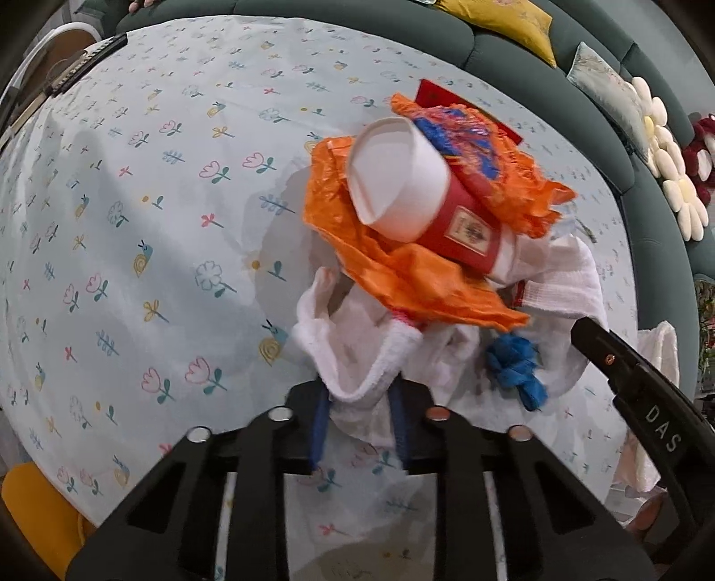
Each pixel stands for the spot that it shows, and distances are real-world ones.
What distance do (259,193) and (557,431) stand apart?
27.4 cm

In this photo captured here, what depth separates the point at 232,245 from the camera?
0.14m

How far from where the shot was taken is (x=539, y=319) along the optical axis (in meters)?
0.14

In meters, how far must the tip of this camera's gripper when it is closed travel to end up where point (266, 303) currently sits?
0.06

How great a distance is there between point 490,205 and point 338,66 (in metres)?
0.23

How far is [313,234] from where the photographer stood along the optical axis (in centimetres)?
15.4

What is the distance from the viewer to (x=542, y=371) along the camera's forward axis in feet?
0.47

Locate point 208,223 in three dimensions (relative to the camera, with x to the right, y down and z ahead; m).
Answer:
(-0.089, -0.040, 0.143)

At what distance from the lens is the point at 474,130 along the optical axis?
0.426 ft

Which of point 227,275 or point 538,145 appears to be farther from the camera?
point 538,145

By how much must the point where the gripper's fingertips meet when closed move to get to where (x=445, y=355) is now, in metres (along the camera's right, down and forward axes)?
(0.047, 0.000, 0.009)

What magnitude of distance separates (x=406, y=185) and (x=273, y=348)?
9.8 cm

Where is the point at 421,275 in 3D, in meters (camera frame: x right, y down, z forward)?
(0.021, -0.005, 0.092)

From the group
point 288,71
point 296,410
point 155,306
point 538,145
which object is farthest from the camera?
point 538,145

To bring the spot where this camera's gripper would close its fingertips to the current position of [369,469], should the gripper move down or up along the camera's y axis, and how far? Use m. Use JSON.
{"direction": "down", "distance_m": 0.061}

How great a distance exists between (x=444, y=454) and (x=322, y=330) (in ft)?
0.21

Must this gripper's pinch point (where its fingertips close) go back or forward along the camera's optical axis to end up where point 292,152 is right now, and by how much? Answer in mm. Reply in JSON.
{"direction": "forward", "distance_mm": 37}

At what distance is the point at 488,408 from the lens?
0.479ft

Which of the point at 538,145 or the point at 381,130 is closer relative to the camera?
the point at 381,130

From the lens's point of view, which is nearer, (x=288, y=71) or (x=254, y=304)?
(x=254, y=304)

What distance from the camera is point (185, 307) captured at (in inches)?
5.01

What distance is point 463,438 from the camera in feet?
0.21

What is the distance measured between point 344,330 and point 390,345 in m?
0.02

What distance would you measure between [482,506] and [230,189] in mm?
189

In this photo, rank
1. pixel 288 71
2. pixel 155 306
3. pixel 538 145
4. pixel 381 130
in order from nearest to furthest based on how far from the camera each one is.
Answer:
pixel 381 130 → pixel 155 306 → pixel 288 71 → pixel 538 145

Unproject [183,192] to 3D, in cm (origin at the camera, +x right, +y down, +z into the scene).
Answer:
(-11.3, -6.3, 14.4)

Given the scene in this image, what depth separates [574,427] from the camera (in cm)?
15.5
